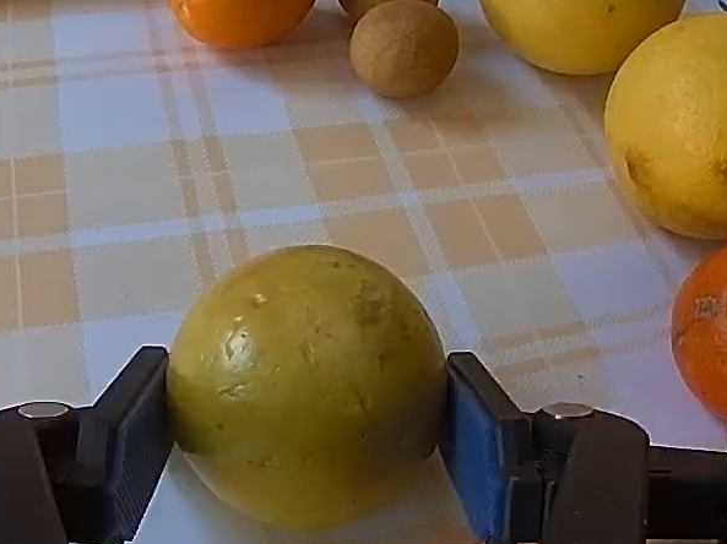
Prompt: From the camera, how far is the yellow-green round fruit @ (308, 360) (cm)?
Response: 12.8 cm

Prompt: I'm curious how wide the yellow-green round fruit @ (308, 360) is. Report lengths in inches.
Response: 1.7 in

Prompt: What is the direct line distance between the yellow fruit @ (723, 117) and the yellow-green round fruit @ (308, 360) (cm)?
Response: 11.4 cm

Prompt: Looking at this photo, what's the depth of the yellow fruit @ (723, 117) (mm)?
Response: 185 mm

